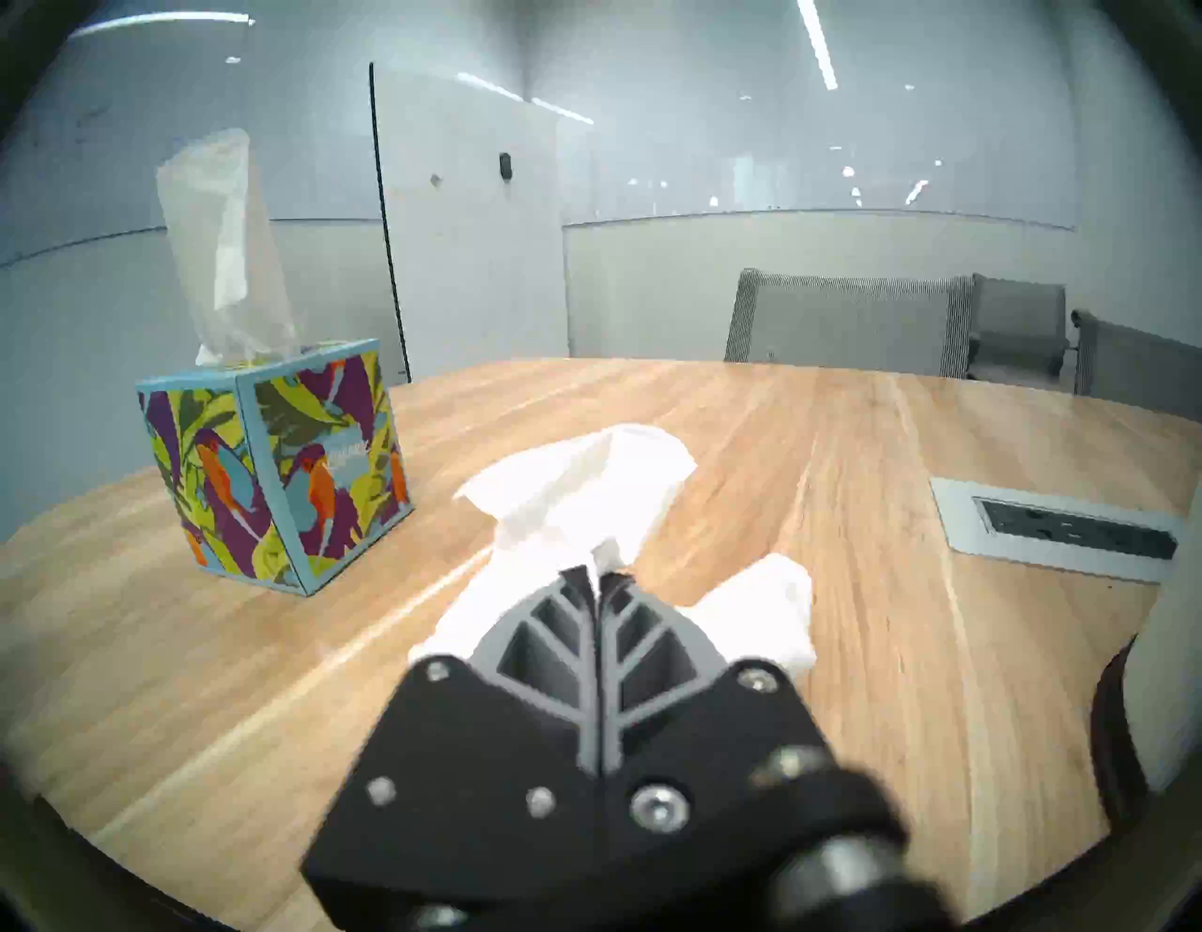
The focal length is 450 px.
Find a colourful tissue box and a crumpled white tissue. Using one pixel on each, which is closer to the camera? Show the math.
Colourful tissue box: pixel (272, 469), depth: about 22.2 cm
Crumpled white tissue: pixel (584, 494), depth: about 15.0 cm
Comparison: 15.0 < 22.2
Closer to the camera: crumpled white tissue
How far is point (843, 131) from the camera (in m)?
1.950
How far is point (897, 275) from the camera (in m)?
2.057
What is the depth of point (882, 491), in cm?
33.9
